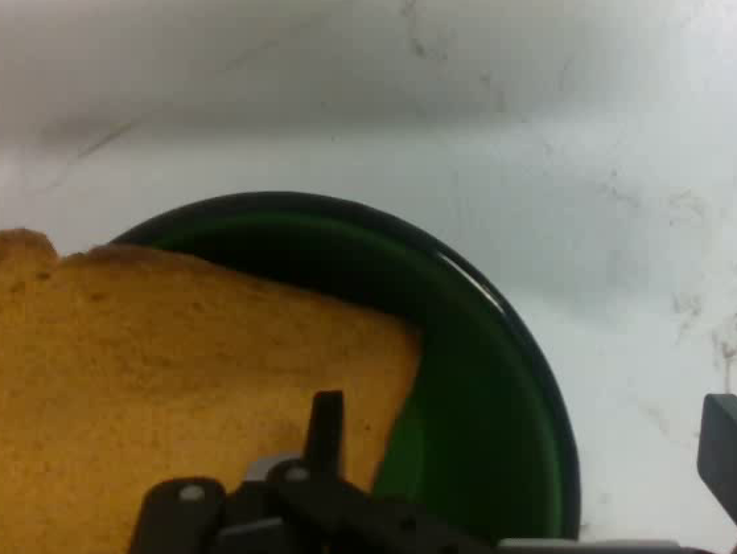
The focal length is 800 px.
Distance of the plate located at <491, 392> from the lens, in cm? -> 22.5
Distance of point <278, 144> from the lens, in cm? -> 26.8
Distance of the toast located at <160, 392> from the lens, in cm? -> 21.1
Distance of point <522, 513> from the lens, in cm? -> 22.4
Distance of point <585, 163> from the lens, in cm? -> 26.1
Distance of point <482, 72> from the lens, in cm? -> 26.3
